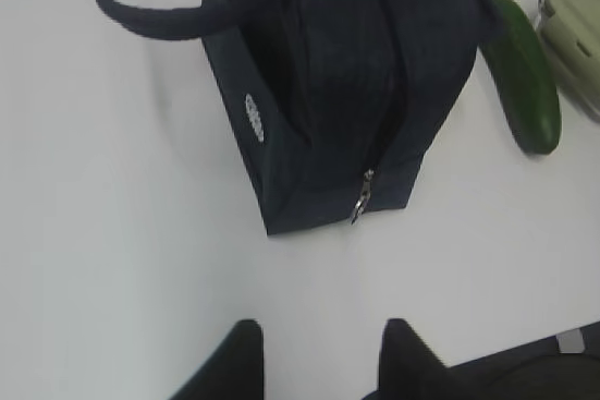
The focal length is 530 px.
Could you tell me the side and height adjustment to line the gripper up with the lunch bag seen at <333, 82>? 0.7 cm right, 4.2 cm up
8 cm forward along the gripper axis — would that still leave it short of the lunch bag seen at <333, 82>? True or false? True
